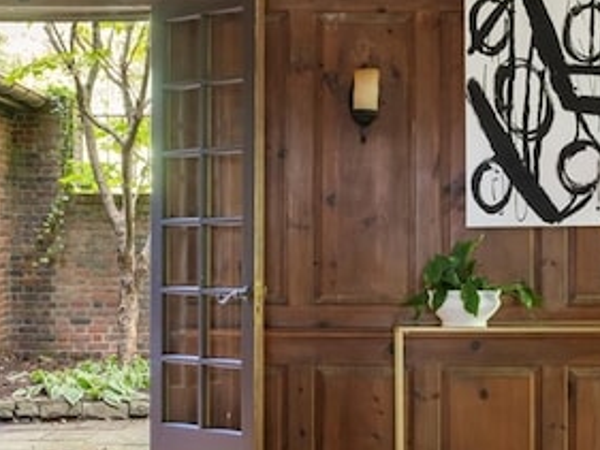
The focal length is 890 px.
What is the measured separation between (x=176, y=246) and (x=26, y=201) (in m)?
6.02

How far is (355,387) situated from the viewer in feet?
13.1

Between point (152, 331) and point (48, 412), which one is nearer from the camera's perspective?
point (152, 331)

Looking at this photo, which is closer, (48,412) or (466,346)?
(466,346)

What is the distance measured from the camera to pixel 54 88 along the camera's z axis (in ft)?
30.9

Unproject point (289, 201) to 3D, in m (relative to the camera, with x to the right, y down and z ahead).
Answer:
(-0.05, -0.10, 4.04)

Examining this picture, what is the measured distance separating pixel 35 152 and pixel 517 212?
695cm

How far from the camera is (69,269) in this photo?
9390 millimetres

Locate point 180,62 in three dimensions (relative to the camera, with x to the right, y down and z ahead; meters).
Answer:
(-0.54, -0.73, 4.09)

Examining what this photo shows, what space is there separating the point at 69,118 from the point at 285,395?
6375mm

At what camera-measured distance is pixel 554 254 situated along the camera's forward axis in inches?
157

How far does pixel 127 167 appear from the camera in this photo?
828cm

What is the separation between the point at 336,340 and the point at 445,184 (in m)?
0.85

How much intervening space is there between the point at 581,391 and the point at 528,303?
652 mm

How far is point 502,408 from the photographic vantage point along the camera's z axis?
13.1 ft

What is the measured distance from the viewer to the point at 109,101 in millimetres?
9099

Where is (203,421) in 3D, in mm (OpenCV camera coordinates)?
(-423, 867, 3913)

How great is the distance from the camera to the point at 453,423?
398cm

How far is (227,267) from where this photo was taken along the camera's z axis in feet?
13.0

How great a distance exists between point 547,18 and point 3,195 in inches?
271
